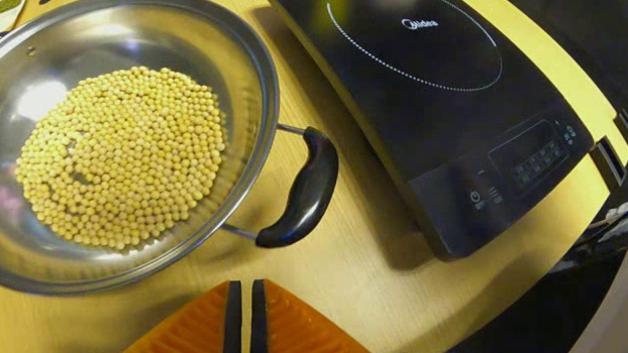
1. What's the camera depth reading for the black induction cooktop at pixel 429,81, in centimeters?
26.2 cm.
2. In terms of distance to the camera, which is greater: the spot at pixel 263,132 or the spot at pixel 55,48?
It would be the spot at pixel 55,48.
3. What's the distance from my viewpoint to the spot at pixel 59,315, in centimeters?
Estimated at 15.6 cm.
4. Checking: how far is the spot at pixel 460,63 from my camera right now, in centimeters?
Looks like 28.5 cm.
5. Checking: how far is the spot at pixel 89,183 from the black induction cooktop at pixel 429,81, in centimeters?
~29.7 cm
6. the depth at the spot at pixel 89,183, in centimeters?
Roughly 20.2 cm.
